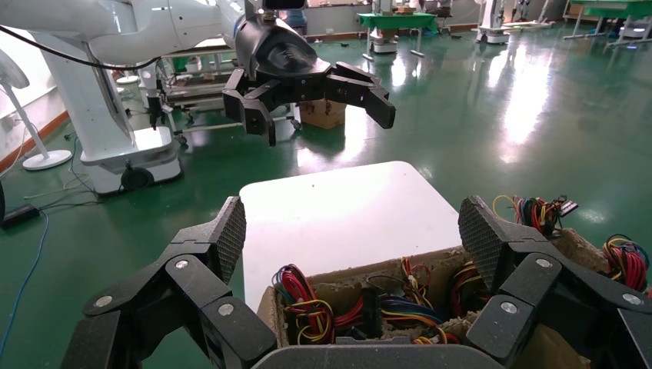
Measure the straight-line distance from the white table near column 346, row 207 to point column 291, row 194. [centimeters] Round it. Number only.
18

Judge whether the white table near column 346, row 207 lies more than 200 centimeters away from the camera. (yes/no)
No.

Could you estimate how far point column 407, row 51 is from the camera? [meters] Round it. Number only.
5.85

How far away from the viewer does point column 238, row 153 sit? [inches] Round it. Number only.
110

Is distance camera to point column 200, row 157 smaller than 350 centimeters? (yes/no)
Yes.

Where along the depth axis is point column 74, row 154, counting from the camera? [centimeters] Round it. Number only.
293

